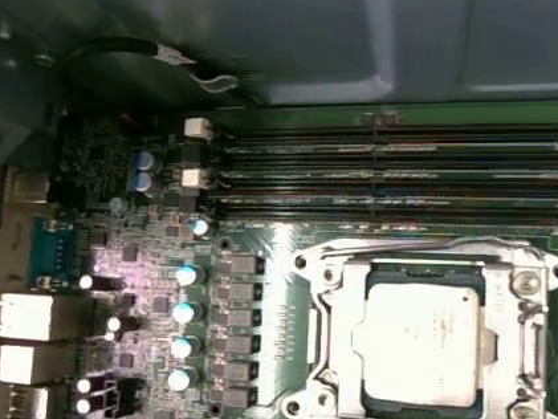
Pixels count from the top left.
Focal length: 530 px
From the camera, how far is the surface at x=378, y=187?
About 201 mm.
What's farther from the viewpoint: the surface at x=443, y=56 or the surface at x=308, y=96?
The surface at x=308, y=96.
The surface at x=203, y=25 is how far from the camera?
About 171 mm.
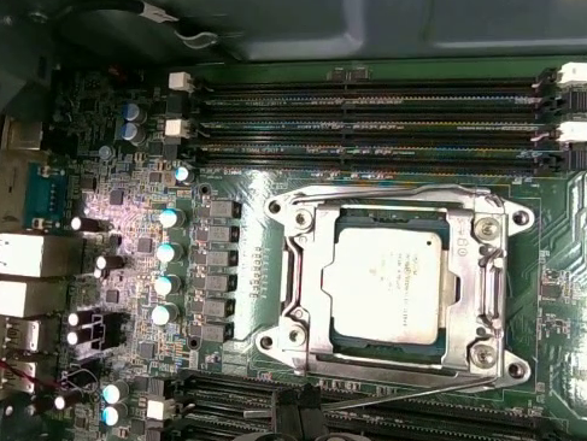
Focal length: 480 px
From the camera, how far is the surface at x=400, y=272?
About 183 mm.
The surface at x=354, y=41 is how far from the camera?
About 189 mm.
